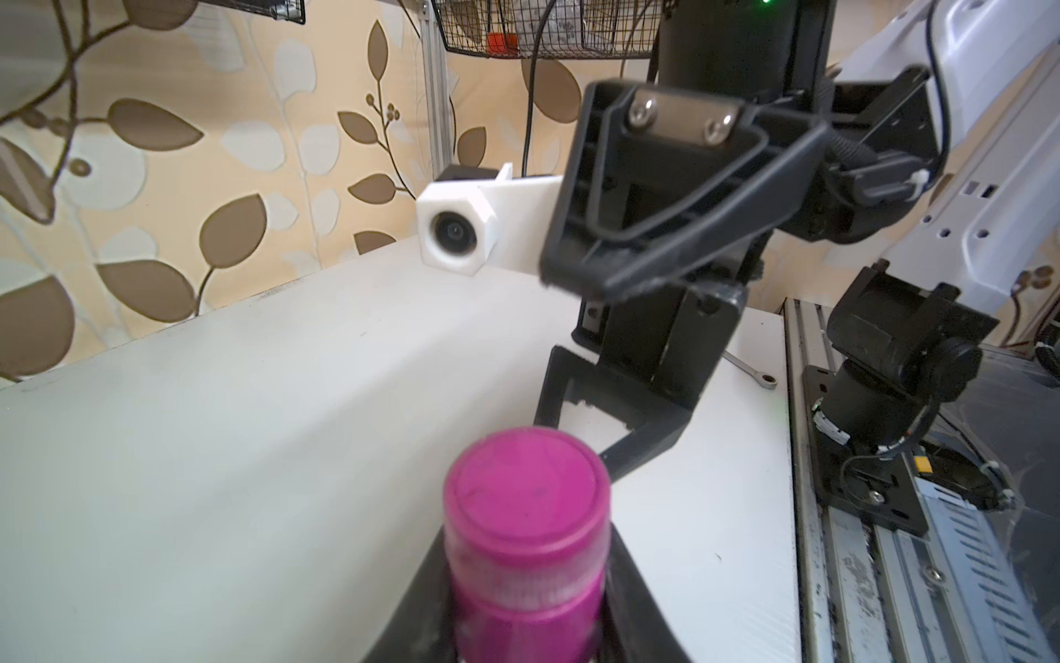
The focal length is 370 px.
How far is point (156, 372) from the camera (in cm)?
40.1
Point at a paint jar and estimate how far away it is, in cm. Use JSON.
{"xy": [528, 516], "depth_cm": 6.9}
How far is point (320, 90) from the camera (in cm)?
58.4
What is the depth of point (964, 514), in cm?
29.3
